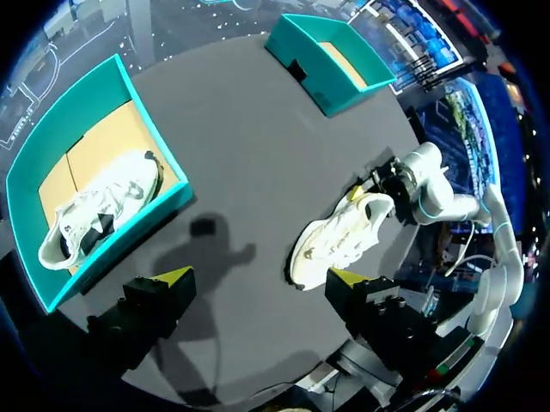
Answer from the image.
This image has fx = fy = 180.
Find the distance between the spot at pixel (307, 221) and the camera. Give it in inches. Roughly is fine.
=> 16
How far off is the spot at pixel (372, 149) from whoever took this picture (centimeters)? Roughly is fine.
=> 51
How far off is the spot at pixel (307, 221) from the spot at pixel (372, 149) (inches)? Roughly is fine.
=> 14
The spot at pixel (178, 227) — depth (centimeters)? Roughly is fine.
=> 31
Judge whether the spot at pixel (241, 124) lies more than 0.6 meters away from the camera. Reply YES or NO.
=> NO
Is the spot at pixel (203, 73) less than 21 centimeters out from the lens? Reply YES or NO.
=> NO
